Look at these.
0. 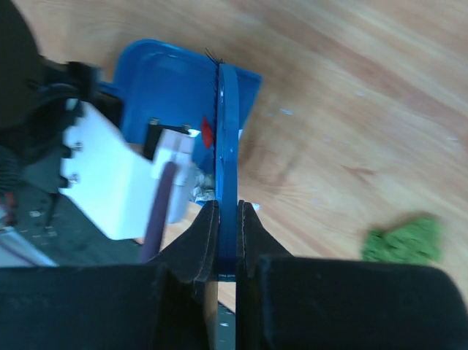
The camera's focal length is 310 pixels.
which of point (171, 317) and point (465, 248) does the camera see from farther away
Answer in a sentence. It's point (465, 248).
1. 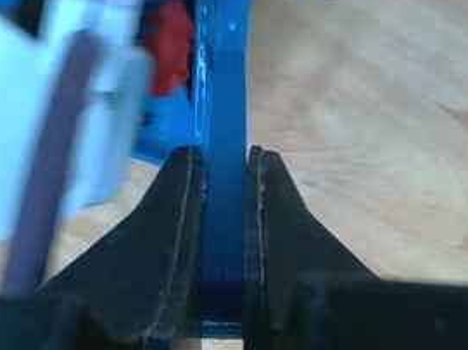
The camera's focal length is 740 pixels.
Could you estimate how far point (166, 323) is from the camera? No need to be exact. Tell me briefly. Looks like 0.07 metres.
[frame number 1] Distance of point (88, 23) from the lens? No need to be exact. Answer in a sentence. The camera is 0.13 metres from point (88, 23).
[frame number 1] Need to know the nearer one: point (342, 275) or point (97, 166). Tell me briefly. Point (342, 275).
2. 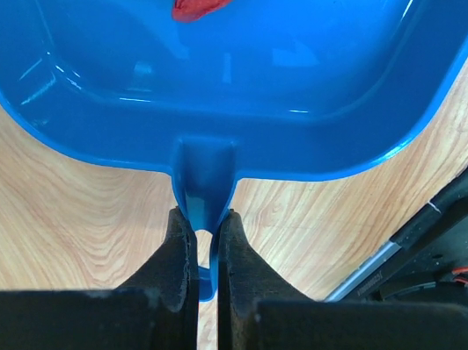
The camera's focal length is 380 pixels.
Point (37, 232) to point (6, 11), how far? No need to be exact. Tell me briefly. About 0.12 metres.
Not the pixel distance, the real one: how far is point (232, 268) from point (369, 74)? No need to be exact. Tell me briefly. Close to 0.08 metres.
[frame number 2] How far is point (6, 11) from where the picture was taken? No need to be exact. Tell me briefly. Maybe 0.09 metres.
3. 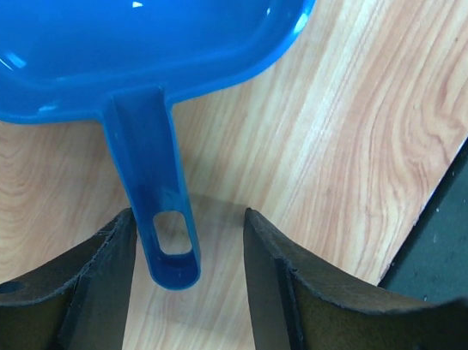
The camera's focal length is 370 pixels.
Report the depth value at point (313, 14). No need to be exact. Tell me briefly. 0.12 metres.
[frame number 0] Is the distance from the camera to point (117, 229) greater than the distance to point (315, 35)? no
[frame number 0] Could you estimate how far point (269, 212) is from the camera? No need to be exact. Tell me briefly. Maybe 0.28 metres.
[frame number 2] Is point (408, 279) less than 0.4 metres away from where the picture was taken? yes
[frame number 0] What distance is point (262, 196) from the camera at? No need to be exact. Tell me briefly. Around 0.28 metres.
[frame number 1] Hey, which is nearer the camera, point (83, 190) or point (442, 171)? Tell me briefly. Point (83, 190).
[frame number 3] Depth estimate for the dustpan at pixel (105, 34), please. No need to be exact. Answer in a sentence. I'd estimate 0.12 metres.
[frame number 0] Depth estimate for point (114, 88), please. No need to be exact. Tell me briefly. Around 0.26 metres.
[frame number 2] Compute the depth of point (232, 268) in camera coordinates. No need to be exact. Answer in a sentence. It's about 0.09 metres away.
